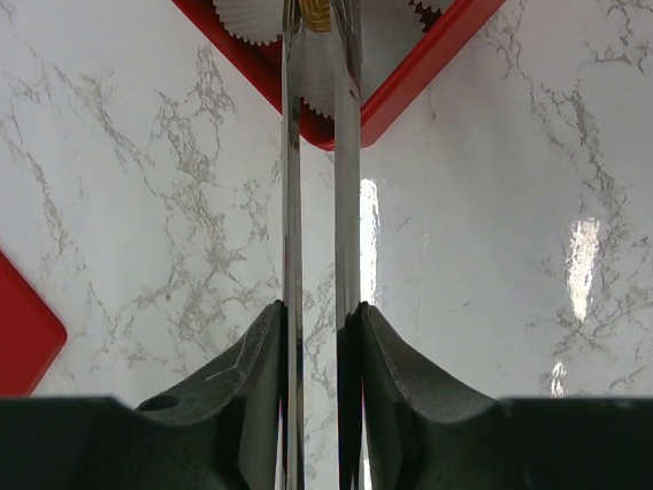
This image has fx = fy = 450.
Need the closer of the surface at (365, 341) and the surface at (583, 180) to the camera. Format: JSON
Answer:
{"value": "surface at (365, 341)"}
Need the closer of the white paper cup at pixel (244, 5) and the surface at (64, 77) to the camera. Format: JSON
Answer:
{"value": "white paper cup at pixel (244, 5)"}
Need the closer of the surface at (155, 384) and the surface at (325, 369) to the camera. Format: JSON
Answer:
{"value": "surface at (325, 369)"}
